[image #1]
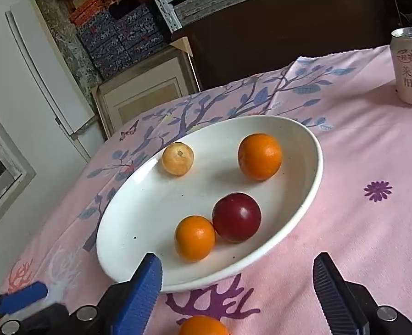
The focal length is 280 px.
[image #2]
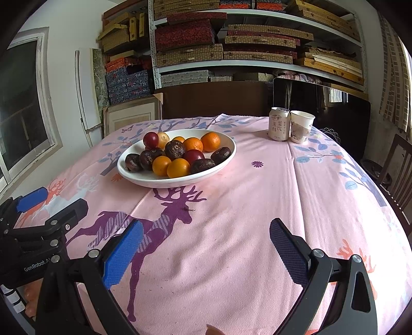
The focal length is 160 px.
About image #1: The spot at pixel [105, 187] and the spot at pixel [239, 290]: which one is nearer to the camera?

The spot at pixel [239, 290], by the look of it.

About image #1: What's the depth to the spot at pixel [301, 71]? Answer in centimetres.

Around 48.8 cm.

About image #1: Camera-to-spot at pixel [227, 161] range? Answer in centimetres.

Approximately 35.0 cm.

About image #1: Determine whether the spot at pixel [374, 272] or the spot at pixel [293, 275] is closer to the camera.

Looks like the spot at pixel [374, 272].

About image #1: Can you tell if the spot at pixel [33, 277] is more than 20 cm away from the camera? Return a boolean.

true

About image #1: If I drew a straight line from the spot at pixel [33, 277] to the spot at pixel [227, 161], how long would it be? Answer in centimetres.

The distance is about 35.1 cm.

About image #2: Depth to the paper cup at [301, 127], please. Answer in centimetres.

Looks like 35.8 cm.

